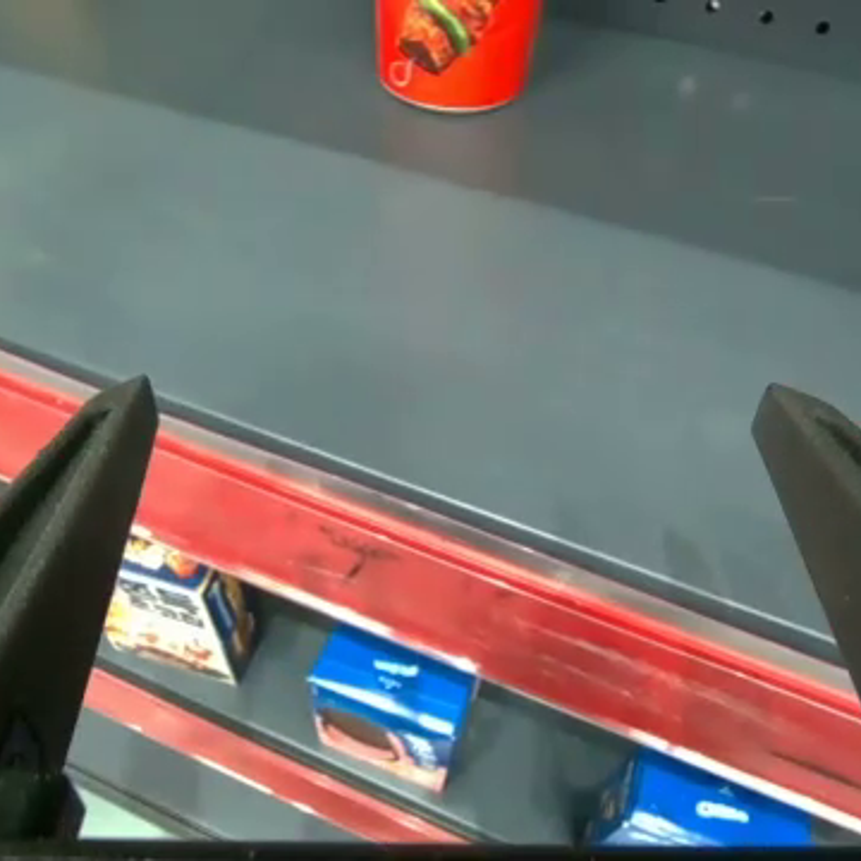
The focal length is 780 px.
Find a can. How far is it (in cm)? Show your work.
Pixel: (453, 44)
Edges: (379, 56), (529, 56)
Size in pixels = 529 - 379 = 150 px
True size ≈ 7.0 cm
Distance from the camera = focal length × true size / size in pixels = 780 × 7.0 / 150 = 36.4 cm
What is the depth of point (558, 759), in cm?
57.0
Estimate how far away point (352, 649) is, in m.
0.494
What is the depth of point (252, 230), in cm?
31.8
